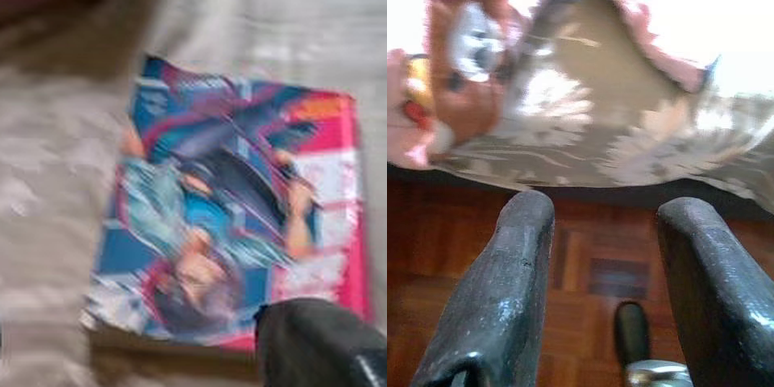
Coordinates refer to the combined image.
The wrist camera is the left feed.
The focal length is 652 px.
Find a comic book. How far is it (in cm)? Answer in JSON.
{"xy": [233, 208], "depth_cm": 36.1}
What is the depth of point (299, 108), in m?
0.41
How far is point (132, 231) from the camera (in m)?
0.35
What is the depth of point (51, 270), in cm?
34.8
